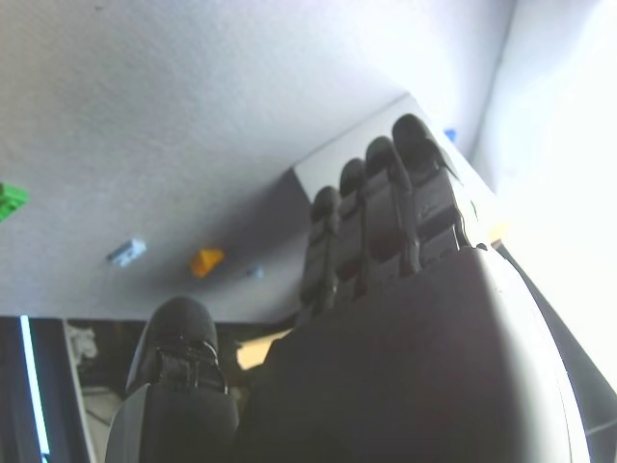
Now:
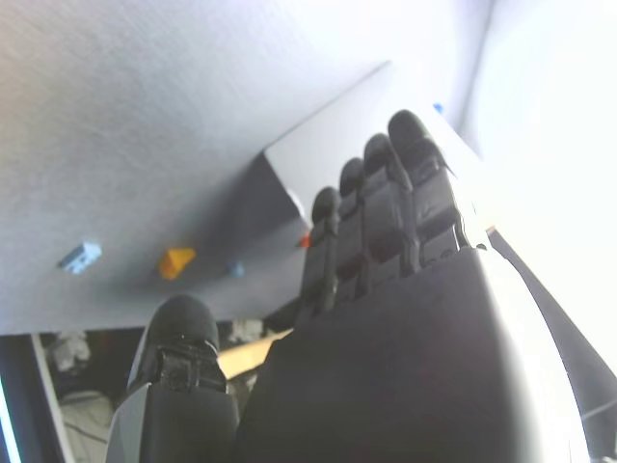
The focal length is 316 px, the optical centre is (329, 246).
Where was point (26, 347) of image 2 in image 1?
[59, 334]
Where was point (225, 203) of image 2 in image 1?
[254, 210]
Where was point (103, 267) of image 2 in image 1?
[144, 262]
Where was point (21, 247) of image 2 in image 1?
[81, 240]
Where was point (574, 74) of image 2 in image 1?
[576, 109]
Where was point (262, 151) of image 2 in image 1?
[292, 167]
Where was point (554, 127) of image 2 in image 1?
[559, 155]
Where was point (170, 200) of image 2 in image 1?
[208, 206]
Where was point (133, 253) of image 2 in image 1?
[171, 251]
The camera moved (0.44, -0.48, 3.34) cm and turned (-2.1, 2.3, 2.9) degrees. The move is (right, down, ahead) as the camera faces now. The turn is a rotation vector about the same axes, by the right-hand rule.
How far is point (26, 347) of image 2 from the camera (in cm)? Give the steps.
In image 1: (59, 334)
Lens distortion: too large to triangulate
Depth by eye ≈ 54.4 cm
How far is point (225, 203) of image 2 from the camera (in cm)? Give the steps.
In image 1: (254, 210)
Lens distortion: small
Without the rotation = (254, 210) rotated by (2.1, -2.3, -2.9) degrees = (238, 202)
Parallax in x = 238 - 225 = 13 px
Pixels from centre = 238 - 329 = -91 px
Depth = (focal length × move right - pixels from centre × move ahead) / parallax = (316 × 0.44 - (-91) × 3.34) / 13 = (139.04 - (-303.94)) / 13 = 442.98 / 13 = 34.1 cm
